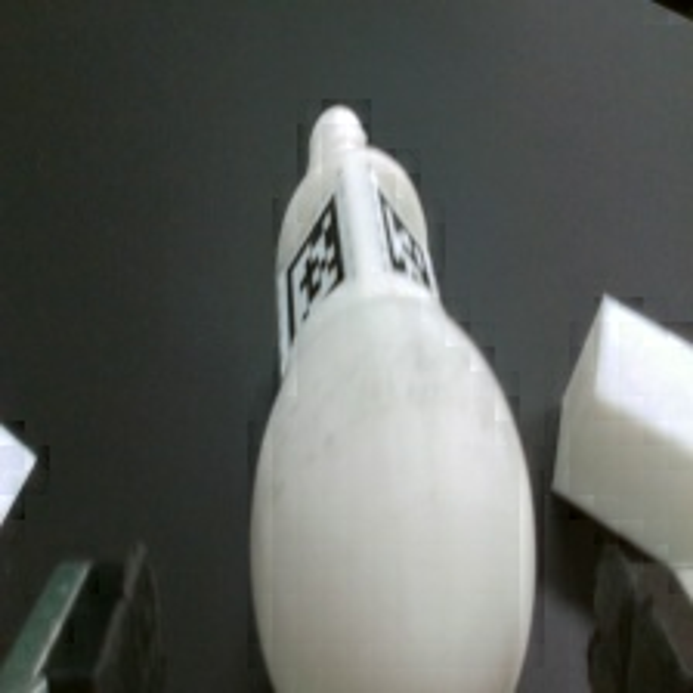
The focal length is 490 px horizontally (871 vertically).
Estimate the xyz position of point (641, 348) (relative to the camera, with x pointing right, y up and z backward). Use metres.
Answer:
(0.078, -0.001, -0.131)

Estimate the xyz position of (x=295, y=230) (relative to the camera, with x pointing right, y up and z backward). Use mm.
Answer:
(-15, 17, -135)

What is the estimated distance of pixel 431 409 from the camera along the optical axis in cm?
8.6

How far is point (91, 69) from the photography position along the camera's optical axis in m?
0.209

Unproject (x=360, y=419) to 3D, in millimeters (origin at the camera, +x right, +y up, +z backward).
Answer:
(2, -8, -86)

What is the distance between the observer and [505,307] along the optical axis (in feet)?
0.570

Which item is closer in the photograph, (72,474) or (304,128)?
(72,474)

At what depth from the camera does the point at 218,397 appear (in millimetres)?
156

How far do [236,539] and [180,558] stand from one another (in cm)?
1.5

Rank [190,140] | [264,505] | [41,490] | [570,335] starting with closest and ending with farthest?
[264,505] → [41,490] → [570,335] → [190,140]

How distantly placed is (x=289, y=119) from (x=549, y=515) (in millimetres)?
131

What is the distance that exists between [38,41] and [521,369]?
216 mm

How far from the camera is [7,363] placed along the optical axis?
0.157 m

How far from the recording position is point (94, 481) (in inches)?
5.69

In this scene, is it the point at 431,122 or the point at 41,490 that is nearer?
the point at 41,490

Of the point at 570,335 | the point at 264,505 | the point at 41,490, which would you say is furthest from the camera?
the point at 570,335

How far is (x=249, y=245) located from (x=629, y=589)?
0.449ft

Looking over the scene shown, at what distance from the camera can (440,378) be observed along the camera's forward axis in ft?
0.293

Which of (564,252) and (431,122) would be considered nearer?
(564,252)

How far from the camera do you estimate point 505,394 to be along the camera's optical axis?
0.529 feet

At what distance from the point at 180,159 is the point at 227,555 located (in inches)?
3.85

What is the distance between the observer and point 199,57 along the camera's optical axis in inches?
8.46

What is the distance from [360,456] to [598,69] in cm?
19.6
